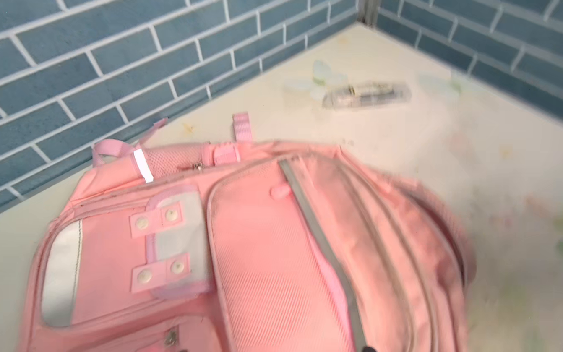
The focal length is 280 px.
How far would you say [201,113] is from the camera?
0.50 metres

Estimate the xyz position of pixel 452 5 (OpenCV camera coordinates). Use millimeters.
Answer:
(328, -303, 577)

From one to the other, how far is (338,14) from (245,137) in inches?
15.68

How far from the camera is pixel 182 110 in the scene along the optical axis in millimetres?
530

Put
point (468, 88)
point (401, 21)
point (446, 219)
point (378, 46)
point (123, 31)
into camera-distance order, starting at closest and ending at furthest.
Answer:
point (446, 219), point (123, 31), point (468, 88), point (378, 46), point (401, 21)

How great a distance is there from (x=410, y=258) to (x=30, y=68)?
489mm

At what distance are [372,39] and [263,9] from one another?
250 mm

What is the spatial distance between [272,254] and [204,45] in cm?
37.4

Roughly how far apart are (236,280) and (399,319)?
0.15 meters

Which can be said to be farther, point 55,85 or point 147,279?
point 55,85

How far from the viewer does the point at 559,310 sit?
0.30 meters

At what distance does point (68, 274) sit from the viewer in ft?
0.93

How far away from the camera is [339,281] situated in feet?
0.82

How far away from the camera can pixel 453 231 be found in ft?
0.98

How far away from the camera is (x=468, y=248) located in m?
0.30

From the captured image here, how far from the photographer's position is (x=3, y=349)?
28.2 centimetres

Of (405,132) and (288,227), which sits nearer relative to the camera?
(288,227)

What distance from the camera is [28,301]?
0.913 ft

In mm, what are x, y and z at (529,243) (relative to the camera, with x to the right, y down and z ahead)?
(300, 78, 345)

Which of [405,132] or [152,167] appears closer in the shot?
[152,167]

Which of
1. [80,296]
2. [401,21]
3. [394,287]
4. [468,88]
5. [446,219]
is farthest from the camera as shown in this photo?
[401,21]

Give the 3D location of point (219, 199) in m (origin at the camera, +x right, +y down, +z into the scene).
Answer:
(-0.072, 0.028, 0.324)

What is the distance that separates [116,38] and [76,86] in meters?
0.08
